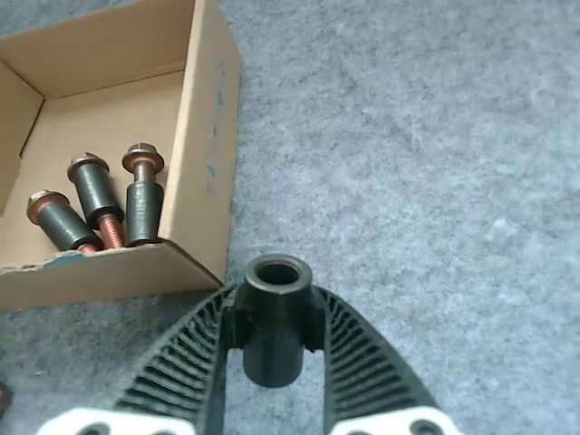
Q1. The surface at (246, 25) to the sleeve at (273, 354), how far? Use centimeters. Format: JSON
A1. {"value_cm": 23.0}

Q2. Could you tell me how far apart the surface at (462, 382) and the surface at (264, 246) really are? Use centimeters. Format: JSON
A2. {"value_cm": 9.7}

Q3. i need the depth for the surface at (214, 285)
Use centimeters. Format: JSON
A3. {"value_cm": 18.0}

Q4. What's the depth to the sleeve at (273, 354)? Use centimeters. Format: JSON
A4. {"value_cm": 11.5}

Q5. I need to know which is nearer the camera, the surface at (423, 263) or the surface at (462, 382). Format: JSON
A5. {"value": "surface at (462, 382)"}

